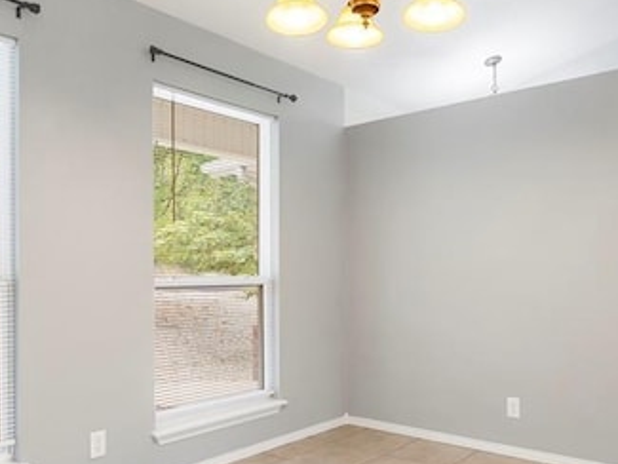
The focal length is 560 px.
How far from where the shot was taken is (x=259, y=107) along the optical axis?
12.3 ft

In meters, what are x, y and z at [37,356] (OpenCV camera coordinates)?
(-1.22, 0.57, 2.58)

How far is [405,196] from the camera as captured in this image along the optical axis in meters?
3.94

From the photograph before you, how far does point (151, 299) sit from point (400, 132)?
2.08 m

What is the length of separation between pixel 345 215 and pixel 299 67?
3.62 feet

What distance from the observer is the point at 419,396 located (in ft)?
12.3

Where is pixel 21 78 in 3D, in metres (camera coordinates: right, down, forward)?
(-1.26, -0.66, 2.65)

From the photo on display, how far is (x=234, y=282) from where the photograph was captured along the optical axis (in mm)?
3569

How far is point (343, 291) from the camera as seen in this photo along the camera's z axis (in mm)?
4220

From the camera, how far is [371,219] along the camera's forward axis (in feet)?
13.6

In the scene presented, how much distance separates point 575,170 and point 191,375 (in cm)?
256

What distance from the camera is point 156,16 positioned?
322cm

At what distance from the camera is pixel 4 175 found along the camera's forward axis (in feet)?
8.59

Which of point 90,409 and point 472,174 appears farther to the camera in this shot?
point 472,174

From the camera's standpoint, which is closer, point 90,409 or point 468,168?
point 90,409

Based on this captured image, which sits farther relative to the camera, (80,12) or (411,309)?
(411,309)

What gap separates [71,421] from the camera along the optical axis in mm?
2675

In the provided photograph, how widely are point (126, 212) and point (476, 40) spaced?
2.65 m

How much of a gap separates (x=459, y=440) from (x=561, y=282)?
4.11ft

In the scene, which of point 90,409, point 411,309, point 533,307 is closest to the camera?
point 90,409

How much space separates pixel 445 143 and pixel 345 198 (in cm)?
90

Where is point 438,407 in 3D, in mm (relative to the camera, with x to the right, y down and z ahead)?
(892, 1210, 3660)

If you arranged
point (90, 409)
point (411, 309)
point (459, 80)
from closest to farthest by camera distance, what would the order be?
point (90, 409) → point (411, 309) → point (459, 80)
